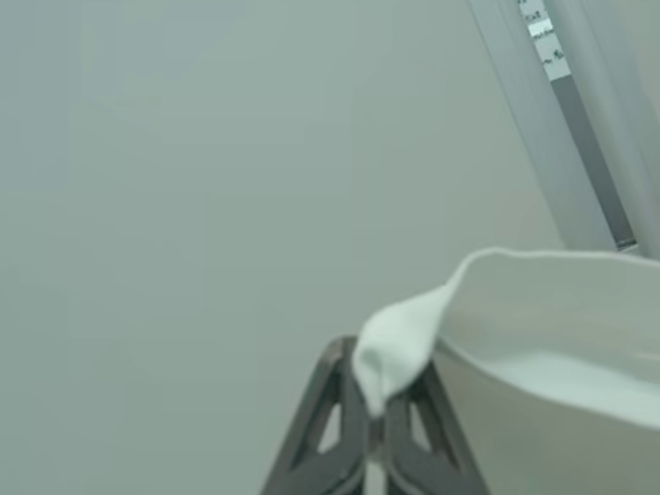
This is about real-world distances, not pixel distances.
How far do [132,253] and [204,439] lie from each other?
5.12 inches

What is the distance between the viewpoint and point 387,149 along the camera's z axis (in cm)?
46.5

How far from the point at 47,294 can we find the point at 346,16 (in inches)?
10.42

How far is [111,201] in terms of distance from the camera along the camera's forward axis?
18.77 inches

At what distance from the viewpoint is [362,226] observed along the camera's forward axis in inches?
18.19

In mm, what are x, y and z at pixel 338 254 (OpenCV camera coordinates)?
(7, 5, 461)

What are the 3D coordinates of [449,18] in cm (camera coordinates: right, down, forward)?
(7.7, -14.5, 46.9)

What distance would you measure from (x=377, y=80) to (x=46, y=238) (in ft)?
0.783

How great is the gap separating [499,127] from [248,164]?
0.530ft

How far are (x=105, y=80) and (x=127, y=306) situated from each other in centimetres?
14.8

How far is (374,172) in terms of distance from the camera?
46.5 centimetres

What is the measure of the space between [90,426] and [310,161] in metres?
0.225

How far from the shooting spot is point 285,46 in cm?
47.6

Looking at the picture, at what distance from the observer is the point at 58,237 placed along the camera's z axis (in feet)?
1.567

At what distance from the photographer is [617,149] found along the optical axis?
1.492 ft

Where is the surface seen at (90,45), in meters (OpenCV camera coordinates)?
(-0.155, -0.131, 0.485)

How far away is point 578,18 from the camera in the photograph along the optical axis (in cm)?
46.2

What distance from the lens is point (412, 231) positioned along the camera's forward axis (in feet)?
1.504
